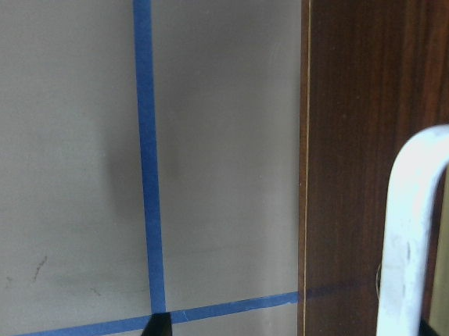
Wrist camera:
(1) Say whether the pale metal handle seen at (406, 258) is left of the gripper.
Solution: Nope
